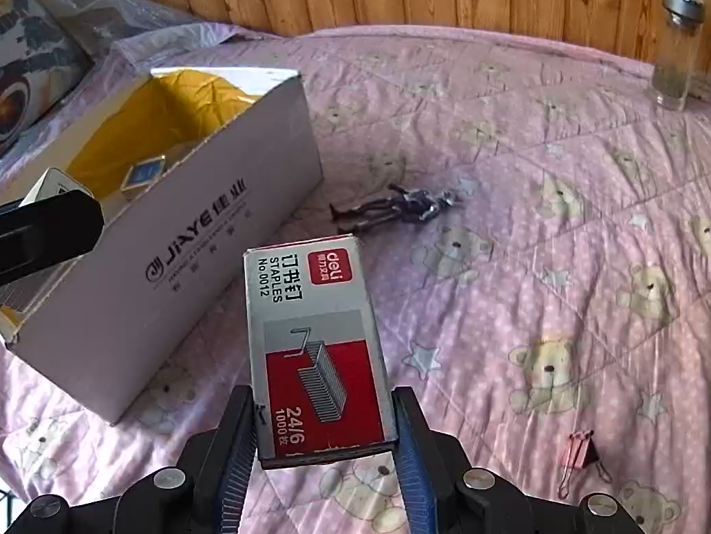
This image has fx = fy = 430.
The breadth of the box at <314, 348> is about 0.036 m.
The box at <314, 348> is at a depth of 0.116 m.
